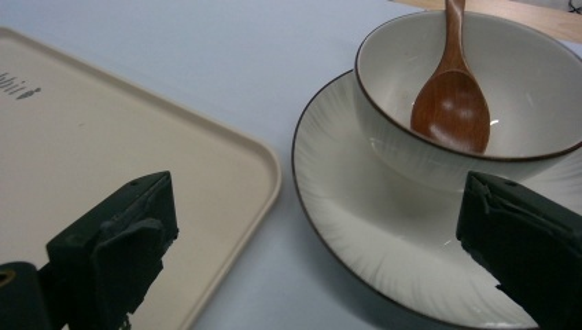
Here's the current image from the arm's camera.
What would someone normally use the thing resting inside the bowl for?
Stirring or eating food

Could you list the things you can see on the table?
There is a beige tray, a white plate with a dark rim, a matching bowl on the plate, and a wooden spoon in the bowl.

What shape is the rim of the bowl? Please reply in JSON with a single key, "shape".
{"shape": "round"}

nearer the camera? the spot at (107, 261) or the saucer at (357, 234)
spot at (107, 261)

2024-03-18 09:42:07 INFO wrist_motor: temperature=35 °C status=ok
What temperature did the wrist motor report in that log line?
35 °C

